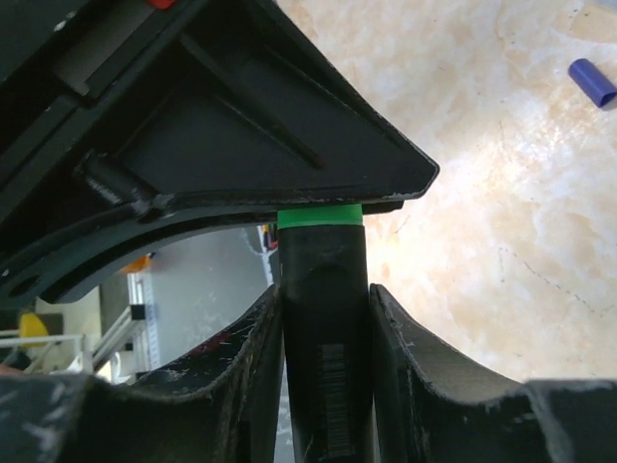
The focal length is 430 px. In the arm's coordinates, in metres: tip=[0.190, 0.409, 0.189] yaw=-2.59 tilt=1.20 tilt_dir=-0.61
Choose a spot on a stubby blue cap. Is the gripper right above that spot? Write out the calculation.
Stubby blue cap: at (600, 90)
Going straight down, the gripper lands at: (329, 293)
Error right in the picture ≈ 0.051 m
Error up in the picture ≈ 0.115 m
Picture right, in the arm's axes = (cos(yaw), sin(yaw)) = (cos(-2.59), sin(-2.59)) = (-0.852, -0.524)
Picture up, in the arm's axes = (-sin(yaw), cos(yaw)) = (0.524, -0.852)
Move = error right × picture right + error up × picture up = 0.051 × (-0.852, -0.524) + 0.115 × (0.524, -0.852) = (0.017, -0.125) m
Target = tip + move = (0.190, 0.409) + (0.017, -0.125) = (0.207, 0.284) m
Length of the move = √(0.017² + (-0.125)²) = 0.126 m
Lined up (within 0.02 m)? 0.126 ≥ 0.02, so no
